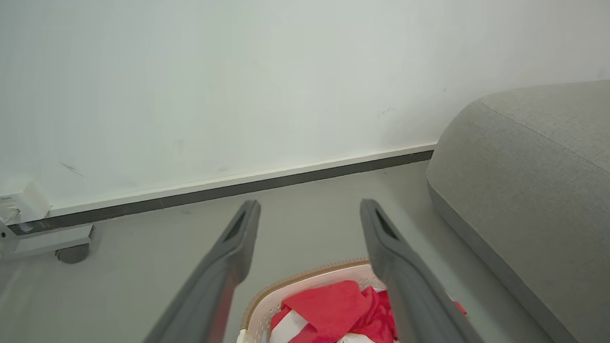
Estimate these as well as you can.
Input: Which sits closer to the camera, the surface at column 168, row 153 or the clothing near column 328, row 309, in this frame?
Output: clothing near column 328, row 309
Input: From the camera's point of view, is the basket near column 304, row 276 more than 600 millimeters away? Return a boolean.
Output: False
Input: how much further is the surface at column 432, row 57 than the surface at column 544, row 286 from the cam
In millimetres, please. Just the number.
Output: 299
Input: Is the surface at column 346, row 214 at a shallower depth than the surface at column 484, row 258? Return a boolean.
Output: False
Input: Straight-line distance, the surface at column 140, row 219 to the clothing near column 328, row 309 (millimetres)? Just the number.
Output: 617
